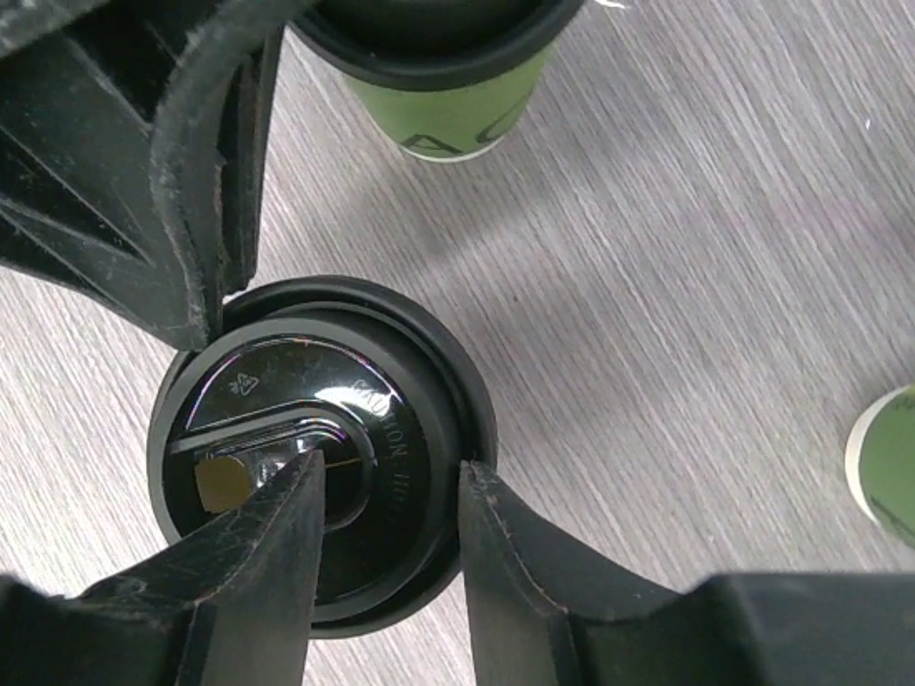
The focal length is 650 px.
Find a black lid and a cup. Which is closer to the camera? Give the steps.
Black lid: at (388, 25), depth ≈ 15.0 cm
Cup: at (887, 453), depth ≈ 21.7 cm
Compare the depths: 15.0 < 21.7
Closer: black lid
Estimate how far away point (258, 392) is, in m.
0.15
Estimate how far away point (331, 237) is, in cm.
27.0
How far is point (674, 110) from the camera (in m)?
0.25
